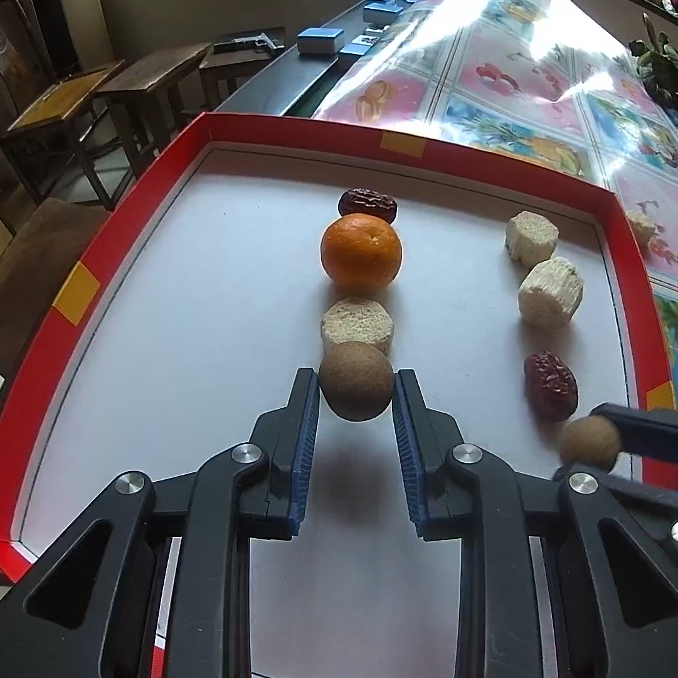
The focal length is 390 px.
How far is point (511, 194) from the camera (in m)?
0.212
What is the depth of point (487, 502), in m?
0.062
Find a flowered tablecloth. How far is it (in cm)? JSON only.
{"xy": [547, 69], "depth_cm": 33.4}
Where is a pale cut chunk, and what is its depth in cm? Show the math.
Location: (357, 325)
Edge pixels: (320, 327), (394, 327)
Size in the image = 394 − 320 = 74 px
True size ≈ 2.7 cm
Depth = focal length × true size / size in the image = 390 × 2.7 / 74 = 14.2 cm
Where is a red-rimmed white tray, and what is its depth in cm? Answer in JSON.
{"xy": [76, 289], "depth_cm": 14.1}
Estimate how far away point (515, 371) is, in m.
0.150
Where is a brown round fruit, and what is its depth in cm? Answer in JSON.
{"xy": [357, 381], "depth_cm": 11.0}
